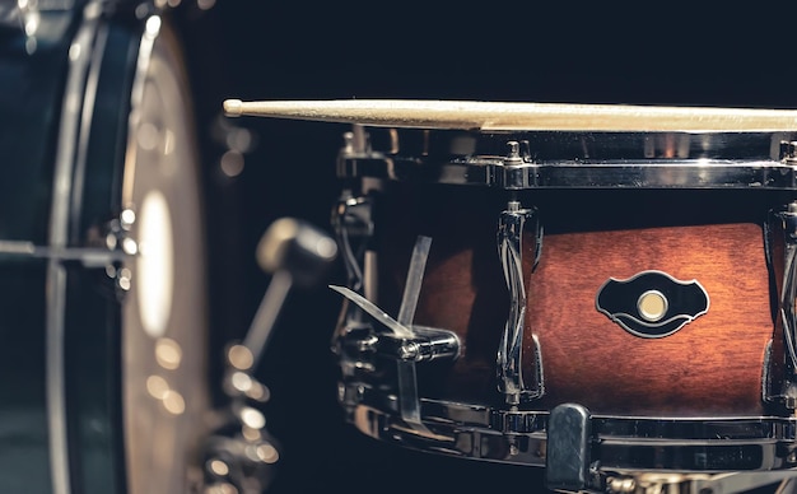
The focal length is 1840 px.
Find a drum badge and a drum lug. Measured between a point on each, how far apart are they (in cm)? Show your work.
Drum badge: pixel (652, 303), depth: about 88.7 cm
Drum lug: pixel (516, 308), depth: about 89.1 cm
Offset across the image: about 6.6 cm
Depth offset = 89.1 - 88.7 = 0.4 cm
Total distance = sqrt(offset across the image^2 + depth offset^2) = sqrt(6.6^2 + 0.4^2) = 6.6 cm
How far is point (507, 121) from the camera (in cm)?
88.7
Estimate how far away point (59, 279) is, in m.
0.956
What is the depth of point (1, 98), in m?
0.973
